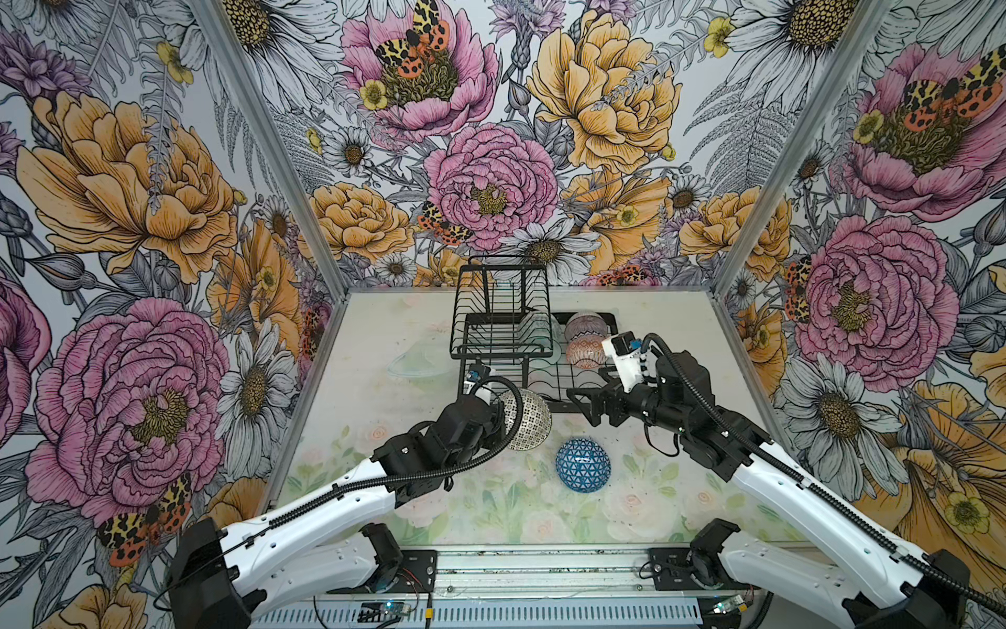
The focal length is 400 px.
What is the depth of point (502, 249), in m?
1.169
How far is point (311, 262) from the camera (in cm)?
111.7
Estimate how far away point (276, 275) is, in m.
0.946
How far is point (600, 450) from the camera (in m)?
0.860
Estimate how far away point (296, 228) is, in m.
1.039
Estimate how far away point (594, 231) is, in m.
1.118
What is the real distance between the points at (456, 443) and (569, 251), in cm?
75.8
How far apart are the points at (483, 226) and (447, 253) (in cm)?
14.6
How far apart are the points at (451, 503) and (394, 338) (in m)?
0.484
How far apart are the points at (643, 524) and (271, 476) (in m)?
0.838
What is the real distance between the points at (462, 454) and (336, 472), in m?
0.443
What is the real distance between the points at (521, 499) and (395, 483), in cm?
41.4
